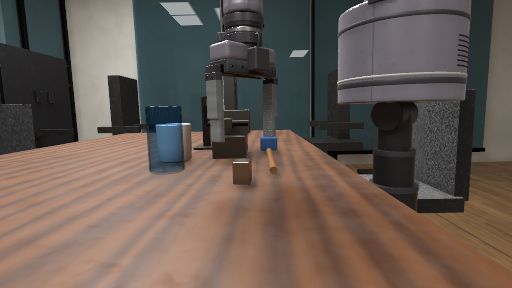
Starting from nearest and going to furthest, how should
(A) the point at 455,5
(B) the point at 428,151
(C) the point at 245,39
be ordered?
(C) the point at 245,39 < (A) the point at 455,5 < (B) the point at 428,151

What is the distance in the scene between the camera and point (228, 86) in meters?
3.143

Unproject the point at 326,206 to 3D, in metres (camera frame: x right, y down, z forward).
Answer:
(0.093, 0.082, 0.372)

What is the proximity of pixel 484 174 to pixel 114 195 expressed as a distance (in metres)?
4.509

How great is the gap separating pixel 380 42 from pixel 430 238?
57.7 cm

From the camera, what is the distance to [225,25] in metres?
0.458

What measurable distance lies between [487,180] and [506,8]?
2.749 meters

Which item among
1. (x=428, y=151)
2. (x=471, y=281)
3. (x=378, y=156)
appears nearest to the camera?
(x=471, y=281)

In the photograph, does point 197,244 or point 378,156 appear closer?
point 197,244

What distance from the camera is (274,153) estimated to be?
833 mm

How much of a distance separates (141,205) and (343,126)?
2.353 metres

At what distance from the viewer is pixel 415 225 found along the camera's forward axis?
1.004 ft

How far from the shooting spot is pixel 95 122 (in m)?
4.444

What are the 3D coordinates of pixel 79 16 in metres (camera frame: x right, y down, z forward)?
(-2.664, -1.924, 4.256)

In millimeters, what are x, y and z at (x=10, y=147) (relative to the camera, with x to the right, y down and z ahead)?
(-1332, 19, 1530)

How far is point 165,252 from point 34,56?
10.025 feet

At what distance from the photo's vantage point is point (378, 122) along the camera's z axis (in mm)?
833

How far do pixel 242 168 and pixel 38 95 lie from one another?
2.811m

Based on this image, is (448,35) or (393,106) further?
(393,106)

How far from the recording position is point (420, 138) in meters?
1.380

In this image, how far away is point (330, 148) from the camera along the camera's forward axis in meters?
2.589

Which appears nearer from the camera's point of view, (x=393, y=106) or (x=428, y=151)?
(x=393, y=106)

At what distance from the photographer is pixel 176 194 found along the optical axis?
44.1 cm
